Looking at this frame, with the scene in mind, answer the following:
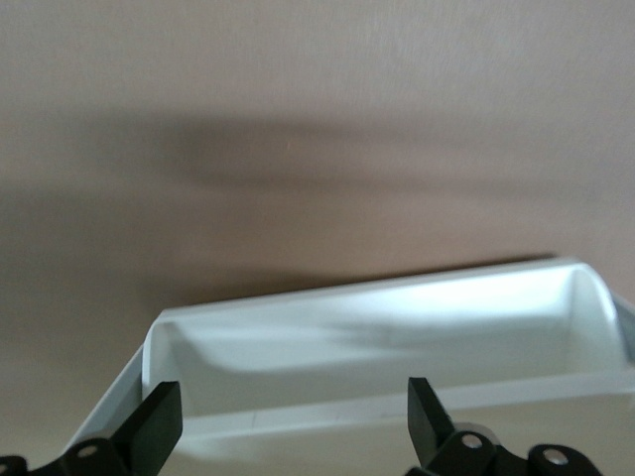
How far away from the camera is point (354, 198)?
0.223 metres

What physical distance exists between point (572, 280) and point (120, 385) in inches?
10.20

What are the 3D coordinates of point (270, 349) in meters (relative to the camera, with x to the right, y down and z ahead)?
(-0.032, 0.068, 0.244)

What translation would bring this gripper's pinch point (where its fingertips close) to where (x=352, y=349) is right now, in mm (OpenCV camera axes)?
(31, 5, 78)

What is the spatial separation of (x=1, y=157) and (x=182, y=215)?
0.103 meters

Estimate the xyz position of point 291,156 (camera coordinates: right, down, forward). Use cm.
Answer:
(-1.6, -4.8, 21.3)

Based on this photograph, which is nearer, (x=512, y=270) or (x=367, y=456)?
(x=367, y=456)

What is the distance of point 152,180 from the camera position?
0.718ft

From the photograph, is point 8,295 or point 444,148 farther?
point 8,295

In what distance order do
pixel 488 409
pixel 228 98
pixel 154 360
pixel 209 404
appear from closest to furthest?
pixel 488 409 < pixel 228 98 < pixel 154 360 < pixel 209 404

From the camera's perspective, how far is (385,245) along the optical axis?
0.769ft

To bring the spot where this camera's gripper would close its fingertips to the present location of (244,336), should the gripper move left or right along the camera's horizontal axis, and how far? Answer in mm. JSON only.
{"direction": "left", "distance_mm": 37}

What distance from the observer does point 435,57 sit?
0.193 meters

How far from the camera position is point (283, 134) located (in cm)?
20.8

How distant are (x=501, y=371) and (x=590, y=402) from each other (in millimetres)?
70

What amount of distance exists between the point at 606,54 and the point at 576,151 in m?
0.048

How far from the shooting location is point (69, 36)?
0.190m

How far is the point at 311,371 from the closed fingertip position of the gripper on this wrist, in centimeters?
8.7

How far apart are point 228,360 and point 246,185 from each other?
0.371ft

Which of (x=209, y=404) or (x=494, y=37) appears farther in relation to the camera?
(x=209, y=404)

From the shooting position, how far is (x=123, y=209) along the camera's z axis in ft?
0.741

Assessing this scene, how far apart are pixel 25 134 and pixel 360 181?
0.186m

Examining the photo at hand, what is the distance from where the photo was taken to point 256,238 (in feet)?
0.764

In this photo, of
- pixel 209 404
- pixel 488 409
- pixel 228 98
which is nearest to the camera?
pixel 488 409

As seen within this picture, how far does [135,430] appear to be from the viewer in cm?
11.5

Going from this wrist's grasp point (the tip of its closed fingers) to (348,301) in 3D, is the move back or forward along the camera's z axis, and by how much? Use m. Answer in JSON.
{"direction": "forward", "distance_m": 0.065}

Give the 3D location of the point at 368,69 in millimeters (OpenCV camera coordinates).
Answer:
(24, -88, 195)
